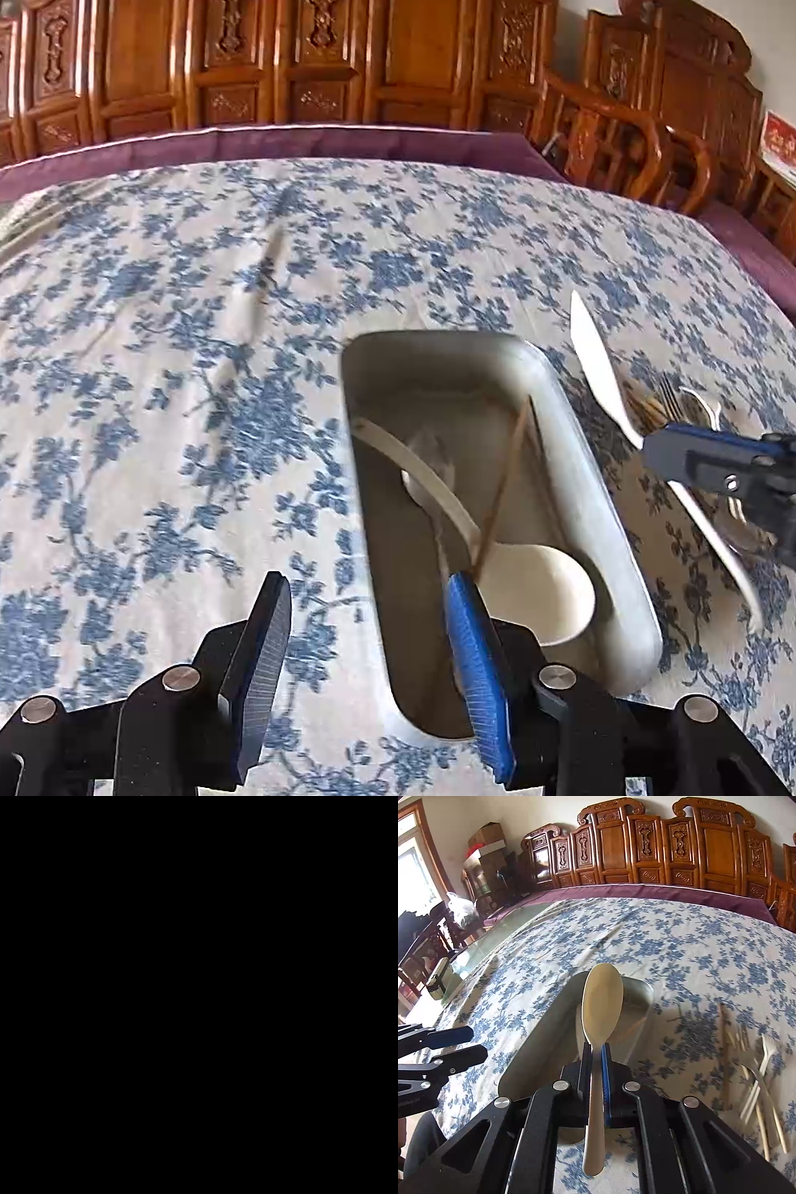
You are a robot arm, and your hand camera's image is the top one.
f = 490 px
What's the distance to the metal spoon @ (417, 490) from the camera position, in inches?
10.3
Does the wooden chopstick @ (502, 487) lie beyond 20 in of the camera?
No
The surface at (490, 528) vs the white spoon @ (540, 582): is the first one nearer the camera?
No
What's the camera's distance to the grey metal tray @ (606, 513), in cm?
21.8
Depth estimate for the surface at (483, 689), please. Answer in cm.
7.7
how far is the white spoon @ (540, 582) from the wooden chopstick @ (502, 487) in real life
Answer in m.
0.071
